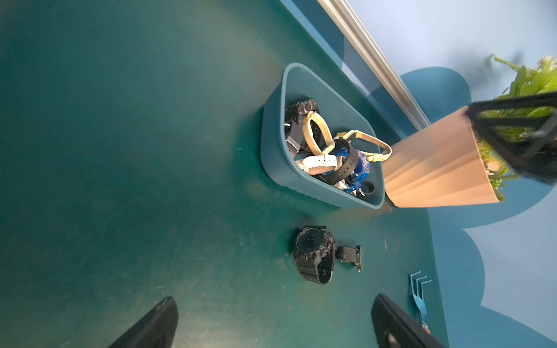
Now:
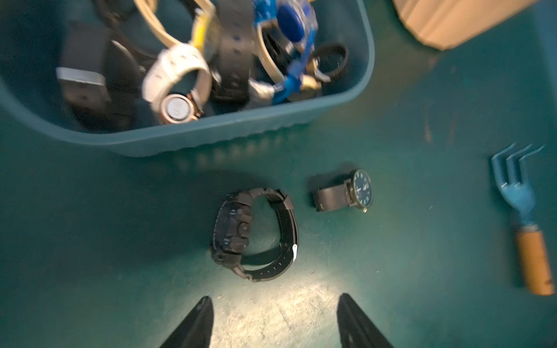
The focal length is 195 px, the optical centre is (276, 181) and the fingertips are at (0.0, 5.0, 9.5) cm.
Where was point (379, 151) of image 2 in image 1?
[365, 242]
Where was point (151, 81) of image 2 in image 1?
[313, 159]
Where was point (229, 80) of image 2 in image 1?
[336, 175]
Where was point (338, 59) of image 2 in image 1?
[367, 189]
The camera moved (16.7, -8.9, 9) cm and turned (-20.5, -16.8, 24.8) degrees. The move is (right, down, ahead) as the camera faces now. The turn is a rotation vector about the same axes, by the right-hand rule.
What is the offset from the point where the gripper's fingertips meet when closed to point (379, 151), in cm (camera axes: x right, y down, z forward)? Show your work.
Same point in image 1: (365, 242)
Lens distortion: small
Without the rotation = (365, 242) rotated by (20.5, 16.8, -24.8) degrees = (451, 112)
Disparity in x = 451 - 379 = 72 px
Pixels from centre = 451 - 276 = 175 px
Depth = (focal length × move right - pixels from centre × move ahead) / disparity = (195 × 16.7 - 175 × 9) / 72 = (3256.5 - 1575) / 72 = 1681.5 / 72 = 23.4 cm
Right of the camera ≈ 12.6 cm
Down from the camera ≈ -3.4 cm
From the fingertips = (right, down, depth) - fingertips = (12.6, -3.4, 23.4) - (0.0, 5.0, 9.5) = (12.6, -8.4, 13.9) cm
Would closing now pinch that exact spot? no
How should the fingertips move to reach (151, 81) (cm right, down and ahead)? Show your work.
Same point in image 1: (313, 159)
Lens distortion: small
Without the rotation = (313, 159) rotated by (20.5, 16.8, -24.8) degrees = (352, 45)
Disparity in x = 352 - 151 = 201 px
Pixels from centre = 352 - 276 = 76 px
Depth = (focal length × move right - pixels from centre × move ahead) / disparity = (195 × 16.7 - 76 × 9) / 201 = (3256.5 - 684) / 201 = 2572.5 / 201 = 12.8 cm
Right of the camera ≈ -8.2 cm
Down from the camera ≈ -6.2 cm
From the fingertips = (right, down, depth) - fingertips = (-8.2, -6.2, 12.8) - (0.0, 5.0, 9.5) = (-8.2, -11.2, 3.3) cm
Would closing now pinch that exact spot? no
